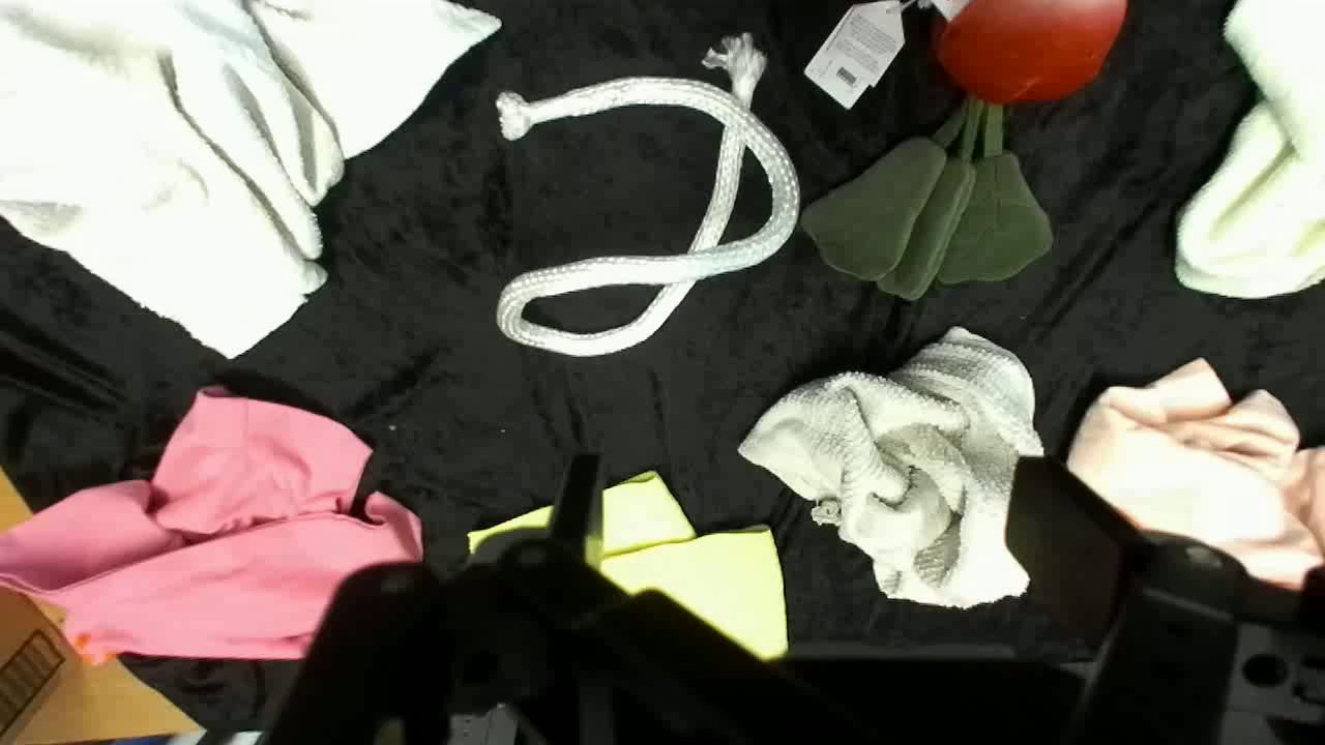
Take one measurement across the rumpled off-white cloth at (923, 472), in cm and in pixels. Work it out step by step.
True span ≈ 14.9 cm
Edge pixels: (854, 544), (1025, 368)
Apparent span = √((1025 − 854)² + (544 − 368)²) = 245 px
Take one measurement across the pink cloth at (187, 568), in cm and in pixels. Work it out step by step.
True span ≈ 24.0 cm
Edge pixels: (78, 647), (362, 443)
Apparent span = √((362 − 78)² + (647 − 443)²) = 350 px
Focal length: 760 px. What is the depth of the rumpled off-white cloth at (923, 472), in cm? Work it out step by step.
Distance from the camera = focal length × true span ÷ apparent span = 760 × 14.9 ÷ 245 = 46.2 cm
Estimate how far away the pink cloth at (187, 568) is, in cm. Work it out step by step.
Distance from the camera = focal length × true span ÷ apparent span = 760 × 24.0 ÷ 350 = 52.1 cm
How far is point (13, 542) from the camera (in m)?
0.49
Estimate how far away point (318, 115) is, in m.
0.40
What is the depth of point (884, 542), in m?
0.45
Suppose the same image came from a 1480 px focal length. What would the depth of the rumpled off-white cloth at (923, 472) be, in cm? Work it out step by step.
Distance from the camera = focal length × true span ÷ apparent span = 1480 × 14.9 ÷ 245 = 90.0 cm
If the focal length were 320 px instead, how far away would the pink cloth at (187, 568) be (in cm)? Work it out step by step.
Distance from the camera = focal length × true span ÷ apparent span = 320 × 24.0 ÷ 350 = 21.9 cm
